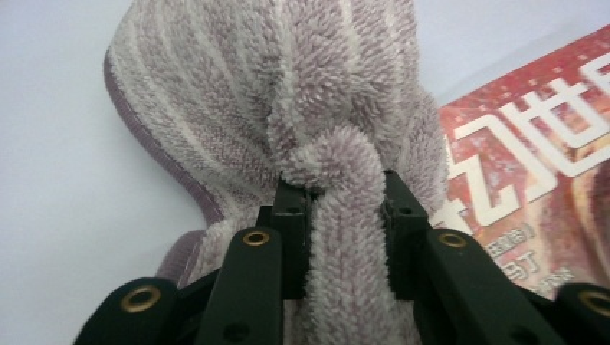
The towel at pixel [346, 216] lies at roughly 72 mm from the camera.
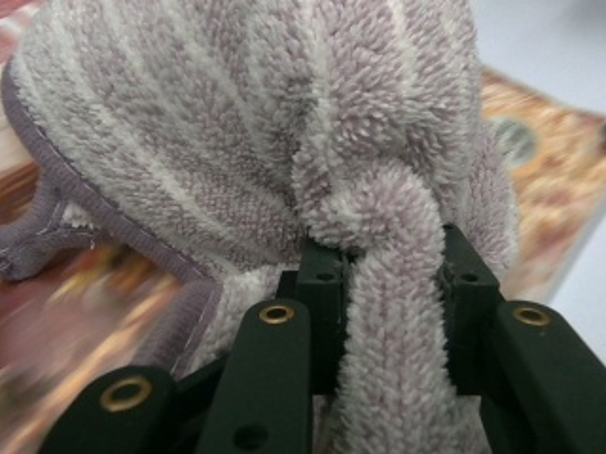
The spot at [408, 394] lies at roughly 67 mm from the camera.
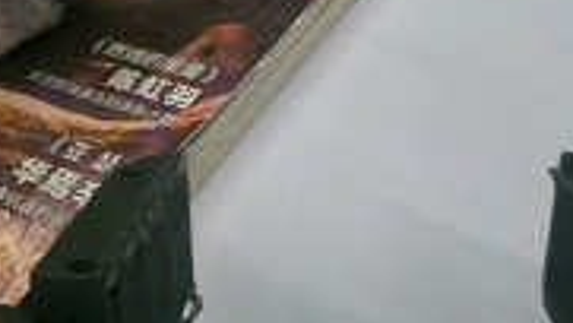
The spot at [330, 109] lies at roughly 181 mm from the camera.
